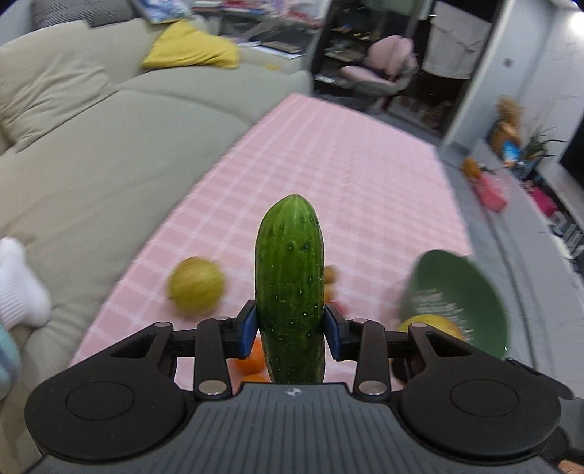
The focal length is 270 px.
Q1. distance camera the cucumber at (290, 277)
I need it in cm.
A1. about 11.6 cm

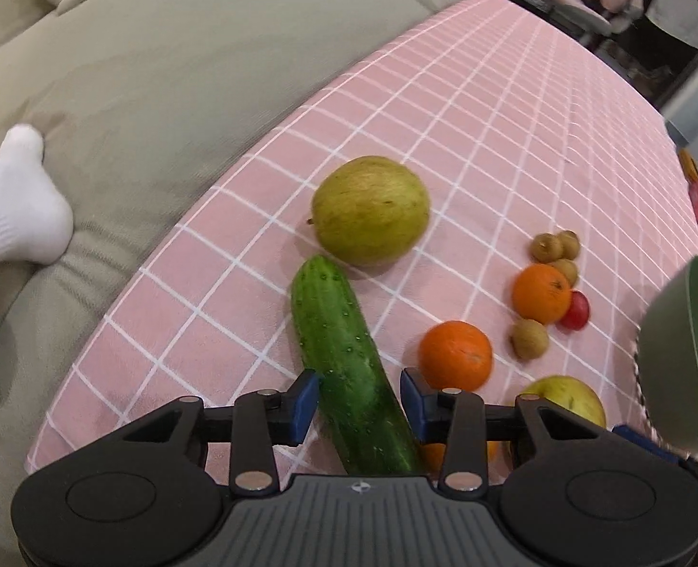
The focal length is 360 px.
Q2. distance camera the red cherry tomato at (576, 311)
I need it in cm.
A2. about 23.1 cm

